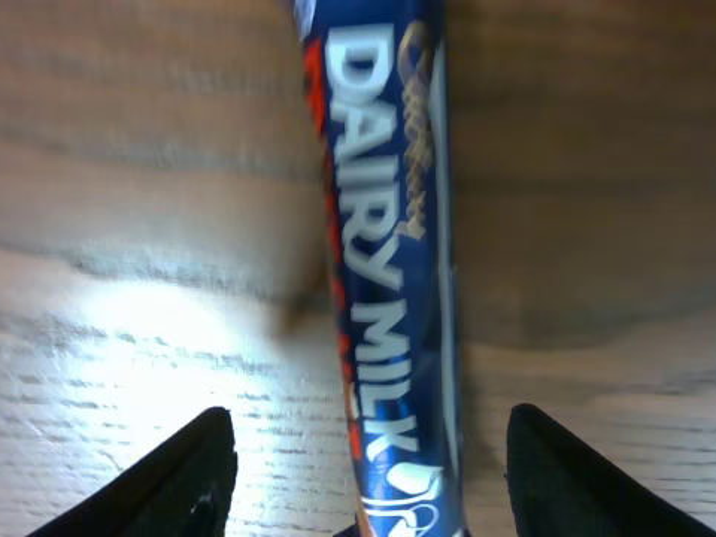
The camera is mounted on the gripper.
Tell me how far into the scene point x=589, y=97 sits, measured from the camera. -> Its depth is about 100 millimetres.
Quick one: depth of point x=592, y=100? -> Maybe 100 millimetres.
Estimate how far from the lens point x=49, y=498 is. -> Estimated at 128 millimetres.
